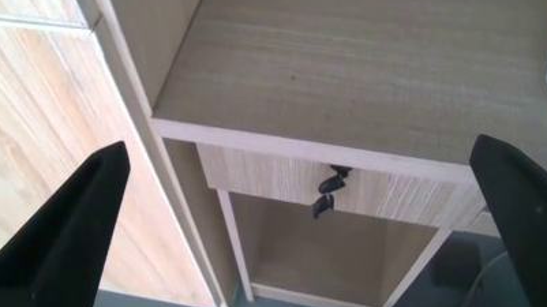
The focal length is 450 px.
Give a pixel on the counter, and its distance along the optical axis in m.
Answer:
[393, 43], 0.453 m

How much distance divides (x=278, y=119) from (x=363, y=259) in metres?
0.63

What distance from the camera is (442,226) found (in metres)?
0.50

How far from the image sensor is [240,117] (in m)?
0.40

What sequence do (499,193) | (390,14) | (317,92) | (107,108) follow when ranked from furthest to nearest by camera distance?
(390,14), (317,92), (107,108), (499,193)

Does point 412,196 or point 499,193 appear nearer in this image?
point 499,193

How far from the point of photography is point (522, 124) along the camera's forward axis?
1.307 feet

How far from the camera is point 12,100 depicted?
0.38 meters

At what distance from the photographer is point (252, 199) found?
2.486 feet

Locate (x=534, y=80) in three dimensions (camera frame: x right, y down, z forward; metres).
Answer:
(0.245, -0.069, 0.427)

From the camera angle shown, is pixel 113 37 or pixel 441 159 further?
pixel 441 159

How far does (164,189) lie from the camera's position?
48.9 cm

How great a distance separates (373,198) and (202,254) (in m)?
0.32

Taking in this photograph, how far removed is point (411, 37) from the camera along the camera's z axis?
0.46 meters

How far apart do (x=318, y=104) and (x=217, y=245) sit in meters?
0.41

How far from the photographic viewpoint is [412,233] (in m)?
0.70

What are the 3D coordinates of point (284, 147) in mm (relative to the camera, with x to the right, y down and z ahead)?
(9, -4, 397)

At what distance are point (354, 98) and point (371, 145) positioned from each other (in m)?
0.05
